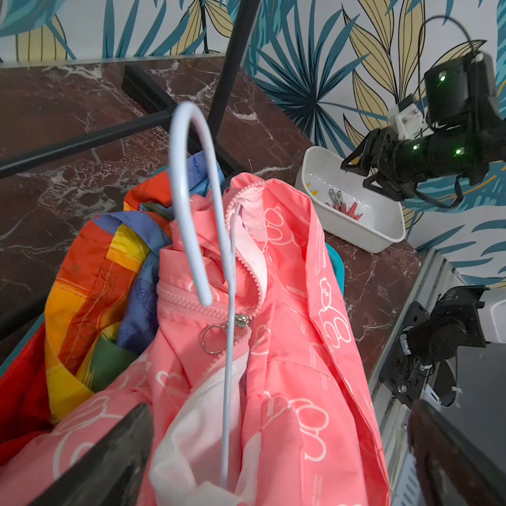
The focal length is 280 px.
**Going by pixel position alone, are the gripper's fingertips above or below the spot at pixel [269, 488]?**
above

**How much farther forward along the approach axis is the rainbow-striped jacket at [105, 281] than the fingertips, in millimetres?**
130

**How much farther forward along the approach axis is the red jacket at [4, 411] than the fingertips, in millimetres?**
53

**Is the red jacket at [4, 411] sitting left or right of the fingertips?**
left

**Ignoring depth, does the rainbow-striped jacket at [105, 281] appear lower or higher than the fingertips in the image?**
higher

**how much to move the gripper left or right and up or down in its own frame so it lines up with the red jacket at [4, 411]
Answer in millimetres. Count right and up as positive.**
[-172, -74]

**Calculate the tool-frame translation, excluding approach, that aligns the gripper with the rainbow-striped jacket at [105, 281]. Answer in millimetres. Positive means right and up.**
[-140, -33]

